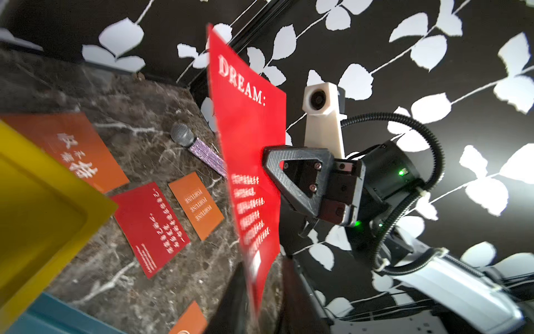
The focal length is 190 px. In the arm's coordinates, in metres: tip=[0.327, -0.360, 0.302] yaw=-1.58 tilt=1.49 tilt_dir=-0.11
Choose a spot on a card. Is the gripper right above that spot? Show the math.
Card: at (156, 235)
Where the gripper would land: below the image
Error right in the image ≈ 0.038 m
Error up in the image ≈ 0.162 m
Image right, in the arm's axes = (cos(yaw), sin(yaw)) = (cos(-1.58), sin(-1.58)) = (-0.009, -1.000)
Image up, in the arm's axes = (-sin(yaw), cos(yaw)) = (1.000, -0.009)
Move = error right * image right + error up * image up = 0.038 * (-0.009, -1.000) + 0.162 * (1.000, -0.009) = (0.162, -0.039) m
Goal = tip + move = (0.327, -0.360) + (0.162, -0.039) = (0.489, -0.399) m
Distance to move = sqrt(0.162^2 + (-0.039)^2) = 0.167 m
Lined up (within 0.02 m)? 0.167 >= 0.02, so no
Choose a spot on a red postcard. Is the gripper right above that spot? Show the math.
Red postcard: at (249, 102)
Where the gripper would land: below the image
Error right in the image ≈ -0.048 m
Error up in the image ≈ 0.076 m
Image right, in the arm's axes = (cos(yaw), sin(yaw)) = (cos(-1.58), sin(-1.58)) = (-0.009, -1.000)
Image up, in the arm's axes = (-sin(yaw), cos(yaw)) = (1.000, -0.009)
Move = error right * image right + error up * image up = -0.048 * (-0.009, -1.000) + 0.076 * (1.000, -0.009) = (0.076, 0.047) m
Goal = tip + move = (0.327, -0.360) + (0.076, 0.047) = (0.403, -0.313) m
Distance to move = sqrt(0.076^2 + 0.047^2) = 0.089 m
Lined up (within 0.02 m)? 0.089 >= 0.02, so no
